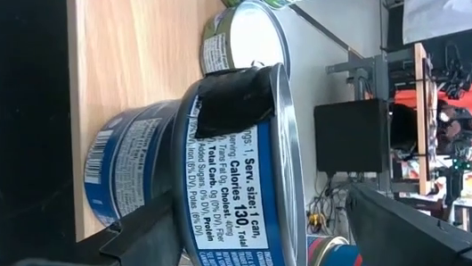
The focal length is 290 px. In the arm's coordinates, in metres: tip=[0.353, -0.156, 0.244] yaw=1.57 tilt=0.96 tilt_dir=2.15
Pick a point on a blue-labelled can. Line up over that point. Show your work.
Blue-labelled can: at (234, 184)
Going straight down, the gripper lands at: (54, 186)
Error right in the image ≈ -0.027 m (measured parallel to the ground, though from here the point appears right of the landing spot)
Error up in the image ≈ 0.006 m
Image right, in the arm's axes = (cos(yaw), sin(yaw)) = (cos(1.57), sin(1.57)) = (0.001, 1.000)
Image up, in the arm's axes = (-sin(yaw), cos(yaw)) = (-1.000, 0.001)
Move = error right × image right + error up × image up = -0.027 × (0.001, 1.000) + 0.006 × (-1.000, 0.001) = (-0.006, -0.027) m
Goal = tip + move = (0.353, -0.156) + (-0.006, -0.027) = (0.347, -0.183) m
Length of the move = √((-0.006)² + (-0.027)²) = 0.028 m
Lined up to begin with (within 0.02 m)? 0.028 ≥ 0.02, so no
